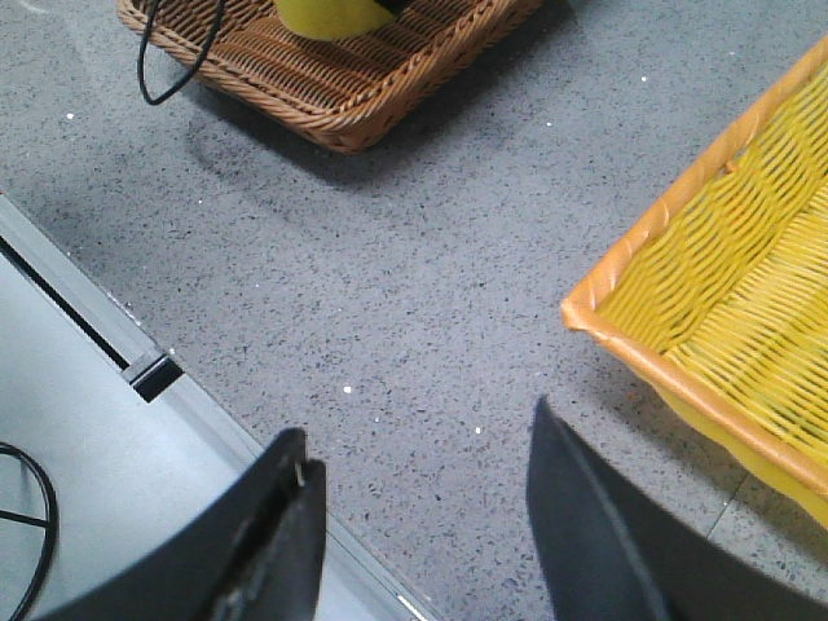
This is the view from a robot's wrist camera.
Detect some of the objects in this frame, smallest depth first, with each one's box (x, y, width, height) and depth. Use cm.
1. yellow wicker basket: [561, 38, 267, 490], 33.4 cm
2. brown wicker basket: [118, 0, 423, 153], 46.6 cm

